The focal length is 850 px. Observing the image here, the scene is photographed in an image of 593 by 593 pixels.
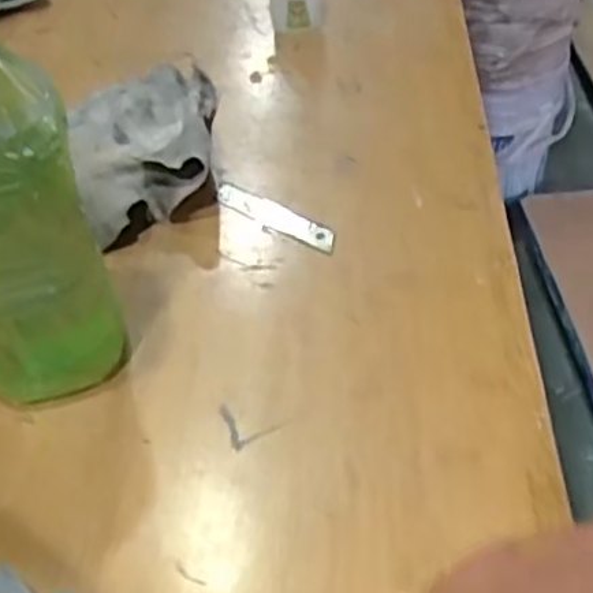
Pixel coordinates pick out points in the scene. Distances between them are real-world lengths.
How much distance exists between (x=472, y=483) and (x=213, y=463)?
0.401 ft

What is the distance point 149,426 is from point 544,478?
0.193 meters

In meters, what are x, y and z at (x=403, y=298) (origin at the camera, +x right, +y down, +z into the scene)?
(0.062, 0.001, 0.487)

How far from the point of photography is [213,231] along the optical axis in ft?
1.777

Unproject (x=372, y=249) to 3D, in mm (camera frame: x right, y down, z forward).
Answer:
(47, -29, 520)

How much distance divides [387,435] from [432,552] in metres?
0.060

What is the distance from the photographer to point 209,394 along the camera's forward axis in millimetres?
450

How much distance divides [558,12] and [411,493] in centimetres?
109.0

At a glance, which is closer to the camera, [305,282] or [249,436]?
[249,436]

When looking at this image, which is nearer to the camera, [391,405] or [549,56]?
[391,405]

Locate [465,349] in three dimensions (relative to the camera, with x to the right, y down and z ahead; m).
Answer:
(0.090, 0.028, 0.453)

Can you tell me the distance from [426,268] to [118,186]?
0.683 feet

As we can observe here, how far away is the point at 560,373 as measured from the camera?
4.510 ft

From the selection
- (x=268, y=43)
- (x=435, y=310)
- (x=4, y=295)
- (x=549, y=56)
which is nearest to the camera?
(x=4, y=295)

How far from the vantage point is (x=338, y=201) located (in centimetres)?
54.8

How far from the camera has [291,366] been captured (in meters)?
0.462

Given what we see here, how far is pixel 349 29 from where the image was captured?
0.695 meters

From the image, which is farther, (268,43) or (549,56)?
(549,56)

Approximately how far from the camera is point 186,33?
0.718 m

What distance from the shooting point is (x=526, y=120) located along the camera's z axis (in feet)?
4.700

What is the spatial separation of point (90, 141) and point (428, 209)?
0.246 meters

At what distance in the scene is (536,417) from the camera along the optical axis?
42.7 cm

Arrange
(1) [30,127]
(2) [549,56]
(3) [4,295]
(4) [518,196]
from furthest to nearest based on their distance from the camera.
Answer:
(4) [518,196]
(2) [549,56]
(3) [4,295]
(1) [30,127]
